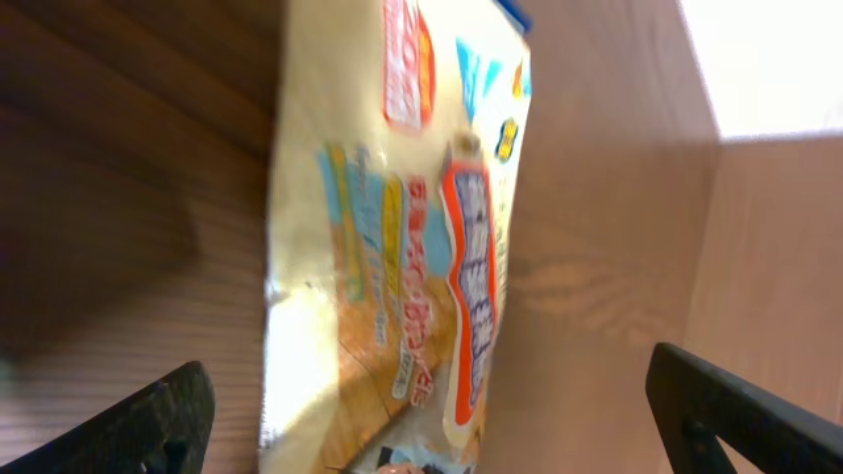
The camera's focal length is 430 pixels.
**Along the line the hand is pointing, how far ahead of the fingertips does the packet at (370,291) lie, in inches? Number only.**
2.5

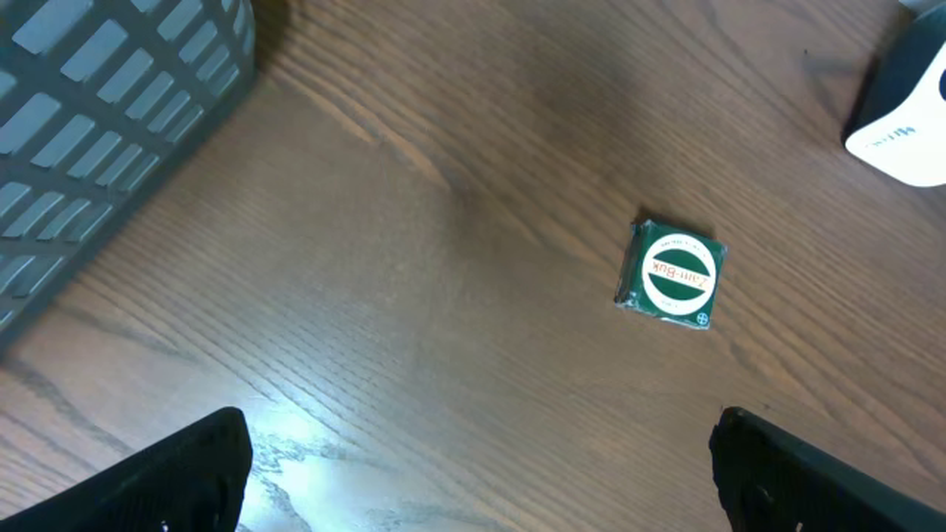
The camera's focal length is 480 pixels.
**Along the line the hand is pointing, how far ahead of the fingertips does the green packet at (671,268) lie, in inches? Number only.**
8.9

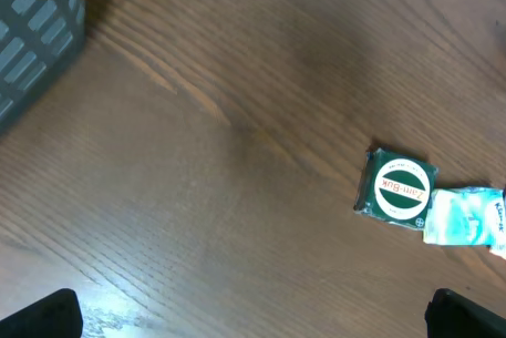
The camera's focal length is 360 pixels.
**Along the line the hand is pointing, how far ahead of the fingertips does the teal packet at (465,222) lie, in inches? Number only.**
8.4

